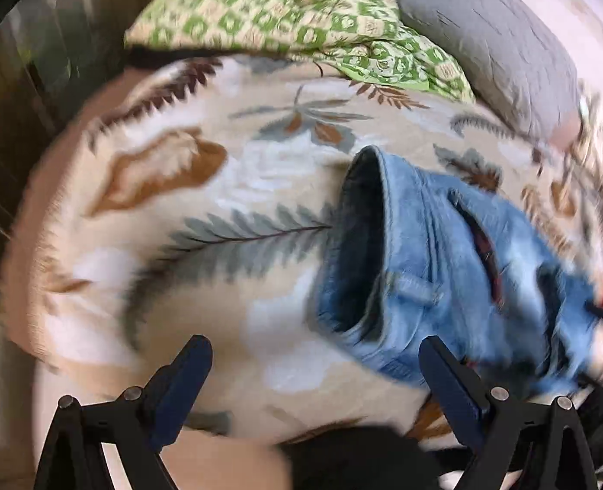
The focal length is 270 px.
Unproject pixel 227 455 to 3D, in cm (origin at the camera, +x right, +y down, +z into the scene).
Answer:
(-5.6, 15.0, 14.1)

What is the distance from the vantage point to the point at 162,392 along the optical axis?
0.065 meters

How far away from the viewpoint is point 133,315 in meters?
0.164

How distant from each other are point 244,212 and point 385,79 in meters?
0.329

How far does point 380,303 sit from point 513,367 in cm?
18.3

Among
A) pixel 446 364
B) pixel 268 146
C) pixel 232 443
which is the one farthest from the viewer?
pixel 268 146

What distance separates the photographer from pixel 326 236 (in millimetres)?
211

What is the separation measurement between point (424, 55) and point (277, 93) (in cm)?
31.3

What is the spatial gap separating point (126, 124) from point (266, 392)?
301 millimetres

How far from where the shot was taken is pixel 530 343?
17.6cm

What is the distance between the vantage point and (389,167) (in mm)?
178

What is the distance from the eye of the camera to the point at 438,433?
0.156 metres

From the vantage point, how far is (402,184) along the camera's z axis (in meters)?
0.175

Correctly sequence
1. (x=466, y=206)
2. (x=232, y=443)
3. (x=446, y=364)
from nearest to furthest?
(x=446, y=364), (x=232, y=443), (x=466, y=206)

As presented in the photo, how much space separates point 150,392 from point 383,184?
0.170 m

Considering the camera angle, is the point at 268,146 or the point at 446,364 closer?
the point at 446,364

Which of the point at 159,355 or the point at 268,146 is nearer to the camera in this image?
the point at 159,355

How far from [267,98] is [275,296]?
238mm

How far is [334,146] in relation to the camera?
26.2 cm

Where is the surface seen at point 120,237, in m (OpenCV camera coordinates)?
(-0.148, -0.009, 0.179)

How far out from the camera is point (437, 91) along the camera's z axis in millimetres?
384

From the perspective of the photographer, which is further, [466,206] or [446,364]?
[466,206]

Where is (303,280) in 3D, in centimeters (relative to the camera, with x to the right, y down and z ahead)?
(0.2, 2.6, 19.2)
